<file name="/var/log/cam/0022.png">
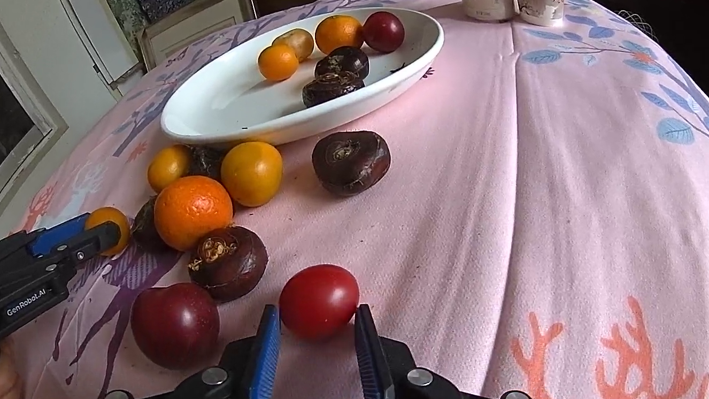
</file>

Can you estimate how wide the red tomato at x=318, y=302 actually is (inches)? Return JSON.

{"estimate_in": 1.1}

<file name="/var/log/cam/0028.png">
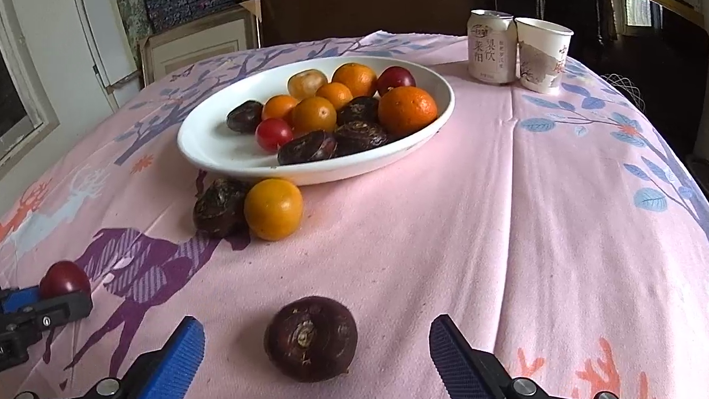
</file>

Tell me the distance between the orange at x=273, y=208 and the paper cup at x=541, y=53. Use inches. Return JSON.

{"estimate_in": 13.4}

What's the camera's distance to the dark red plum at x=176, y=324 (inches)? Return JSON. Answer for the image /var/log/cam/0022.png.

{"estimate_in": 4.8}

